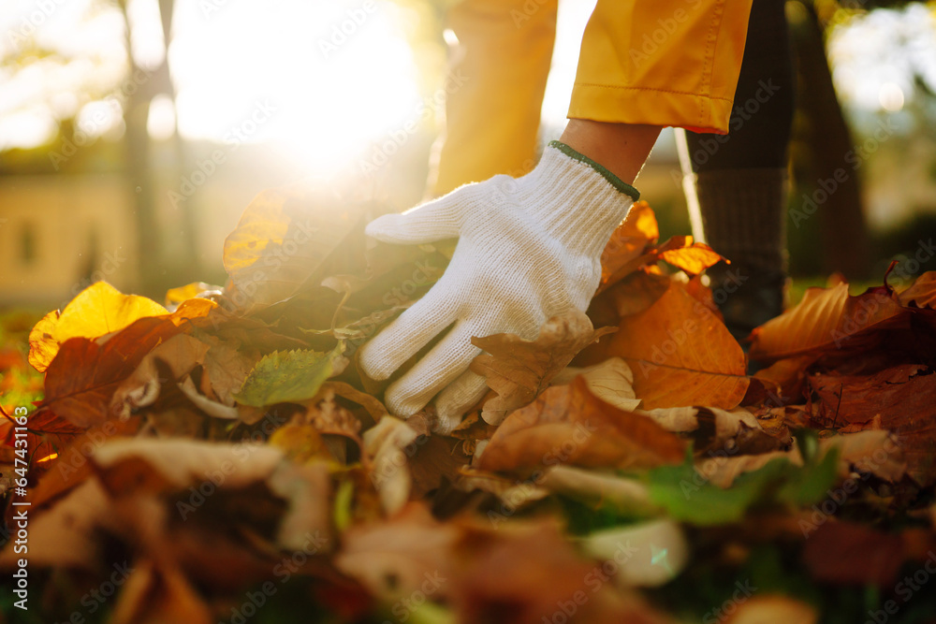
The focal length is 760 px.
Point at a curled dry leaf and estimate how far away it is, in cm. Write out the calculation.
Position in the image: (578, 435)
Edges: (494, 433), (683, 444)
Apparent size = √((683 - 494)² + (444 - 433)²) = 189 px
Real size ≈ 9.6 cm
Distance from the camera = focal length × real size / apparent size = 760 × 9.6 / 189 = 38.6 cm
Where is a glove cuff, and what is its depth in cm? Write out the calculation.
Position in the image: (577, 199)
Edges: (542, 157), (609, 237)
Apparent size = √((609 - 542)² + (237 - 157)²) = 104 px
Real size ≈ 7.5 cm
Distance from the camera = focal length × real size / apparent size = 760 × 7.5 / 104 = 54.8 cm
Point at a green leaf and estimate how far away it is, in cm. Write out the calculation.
Position in the image: (741, 492)
Edges: (651, 500), (835, 477)
Apparent size = √((835 - 651)² + (500 - 477)²) = 185 px
Real size ≈ 8.2 cm
Distance from the camera = focal length × real size / apparent size = 760 × 8.2 / 185 = 33.7 cm
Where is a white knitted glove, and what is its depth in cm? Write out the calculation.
Position in the image: (494, 273)
Edges: (385, 397), (595, 164)
Apparent size = √((595 - 385)² + (397 - 164)²) = 314 px
Real size ≈ 22.1 cm
Distance from the camera = focal length × real size / apparent size = 760 × 22.1 / 314 = 53.5 cm
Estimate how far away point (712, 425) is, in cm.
43.5
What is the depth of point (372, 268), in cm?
57.6
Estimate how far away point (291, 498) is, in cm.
33.8
